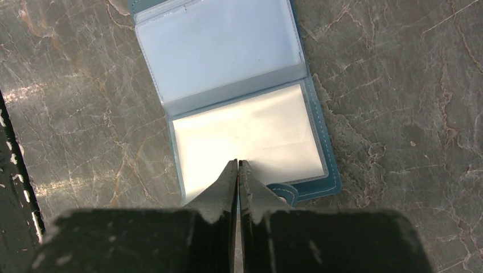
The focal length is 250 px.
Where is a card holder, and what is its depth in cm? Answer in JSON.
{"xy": [222, 48], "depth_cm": 15.3}
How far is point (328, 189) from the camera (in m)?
0.14
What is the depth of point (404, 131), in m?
0.16
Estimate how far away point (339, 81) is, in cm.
15.8
